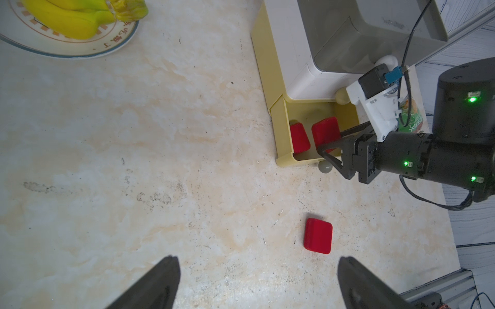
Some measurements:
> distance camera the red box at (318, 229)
34.0 centimetres
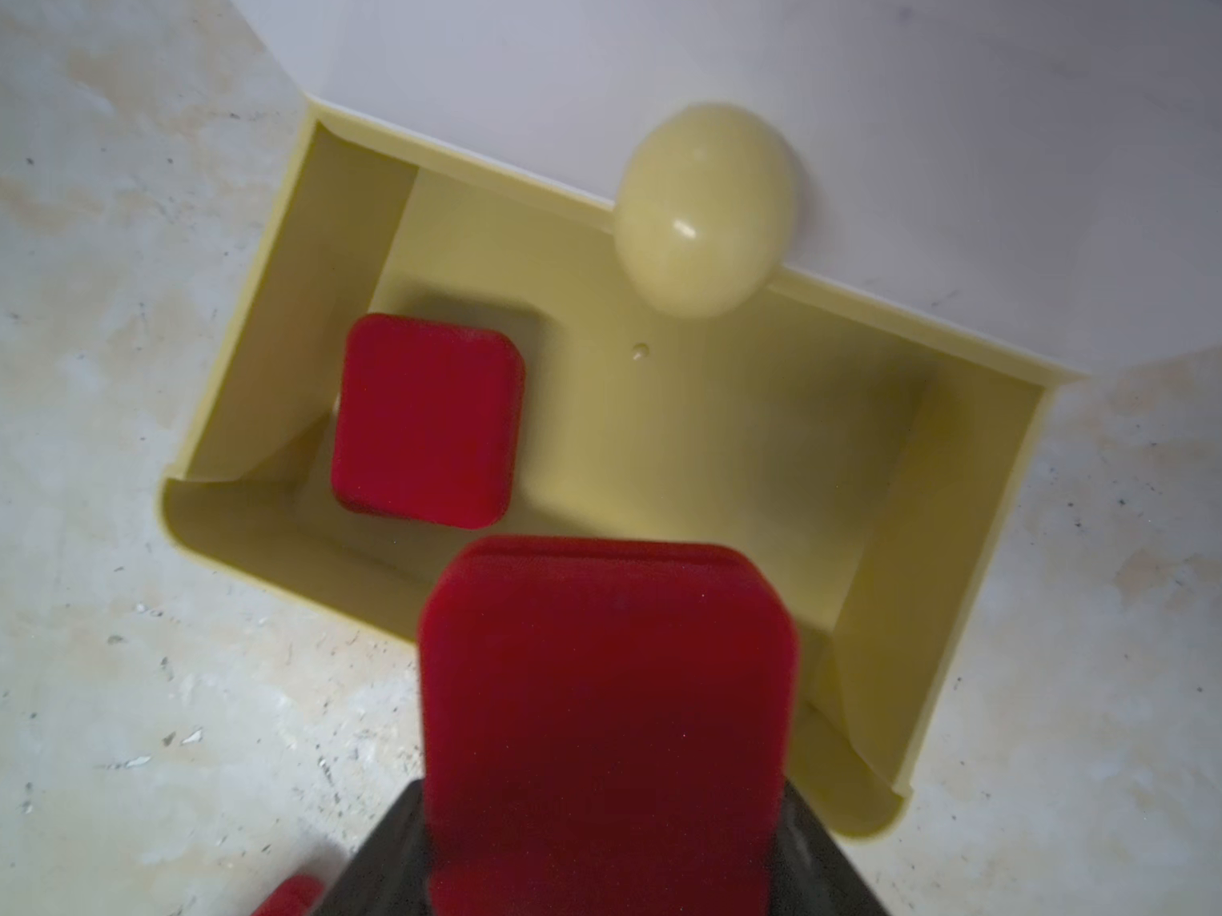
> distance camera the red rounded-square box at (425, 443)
16.5 centimetres
